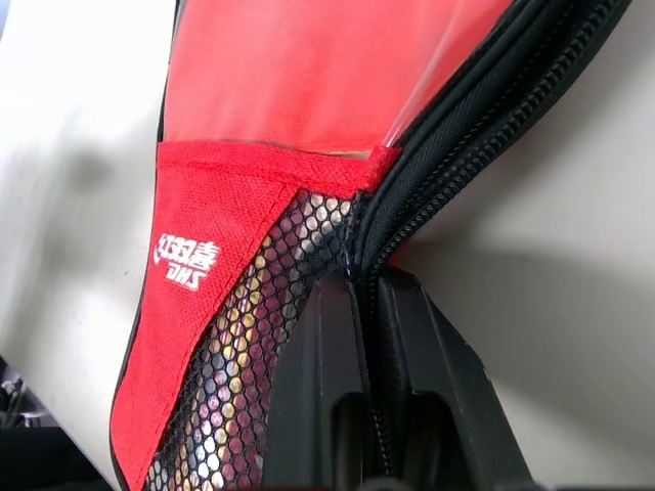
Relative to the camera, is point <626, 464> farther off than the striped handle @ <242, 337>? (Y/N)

N.

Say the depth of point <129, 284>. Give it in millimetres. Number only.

201

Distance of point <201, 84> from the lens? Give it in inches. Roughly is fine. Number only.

6

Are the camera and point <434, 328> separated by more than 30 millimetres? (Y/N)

Y.

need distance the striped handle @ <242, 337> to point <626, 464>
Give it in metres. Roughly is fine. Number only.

0.09

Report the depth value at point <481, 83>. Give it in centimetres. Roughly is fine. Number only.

7

